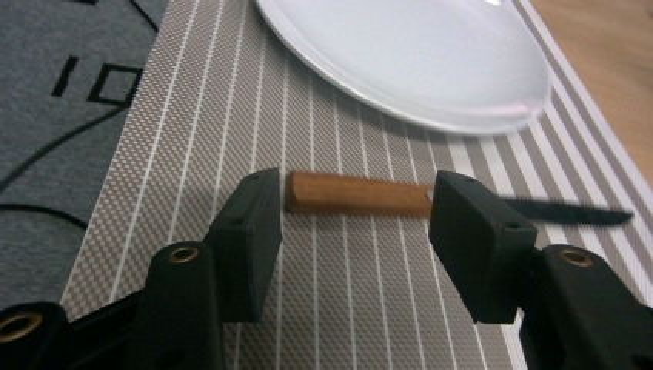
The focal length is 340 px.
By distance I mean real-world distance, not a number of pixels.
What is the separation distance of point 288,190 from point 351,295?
0.05 meters

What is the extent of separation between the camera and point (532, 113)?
18.9cm

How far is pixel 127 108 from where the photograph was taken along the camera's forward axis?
82.3cm

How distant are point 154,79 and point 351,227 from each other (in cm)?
10.9

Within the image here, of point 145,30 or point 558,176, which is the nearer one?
point 558,176

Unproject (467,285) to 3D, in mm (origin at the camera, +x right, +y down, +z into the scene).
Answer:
(35, 25, 83)

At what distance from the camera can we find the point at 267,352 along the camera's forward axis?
105 millimetres

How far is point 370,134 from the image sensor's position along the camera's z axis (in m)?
0.17

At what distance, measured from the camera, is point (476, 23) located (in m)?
0.25

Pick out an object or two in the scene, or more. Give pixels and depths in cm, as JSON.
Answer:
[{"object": "knife", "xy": [362, 193], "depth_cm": 13.3}, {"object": "mat", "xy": [347, 293], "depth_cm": 12.2}, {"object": "plate", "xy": [419, 62], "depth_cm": 21.0}]

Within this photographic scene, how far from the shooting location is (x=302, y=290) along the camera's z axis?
11.8 cm

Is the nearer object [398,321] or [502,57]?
[398,321]

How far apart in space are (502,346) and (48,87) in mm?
1044

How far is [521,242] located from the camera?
0.233 ft

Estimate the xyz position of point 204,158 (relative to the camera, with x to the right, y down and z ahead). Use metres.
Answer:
(-0.050, -0.011, 0.135)

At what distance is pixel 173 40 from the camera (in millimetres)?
165

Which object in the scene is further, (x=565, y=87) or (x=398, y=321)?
(x=565, y=87)

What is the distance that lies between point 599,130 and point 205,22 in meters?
0.27
